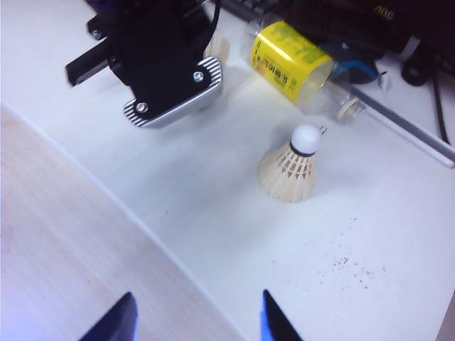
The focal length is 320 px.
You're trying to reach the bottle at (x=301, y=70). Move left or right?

Right

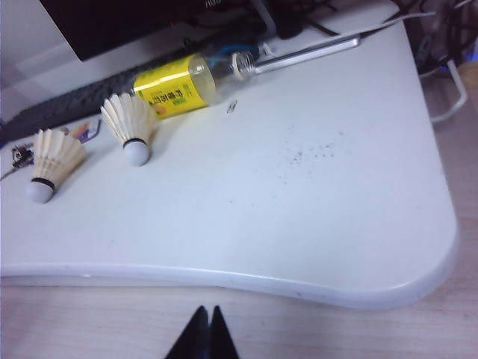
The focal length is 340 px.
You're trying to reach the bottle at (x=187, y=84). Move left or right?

Left

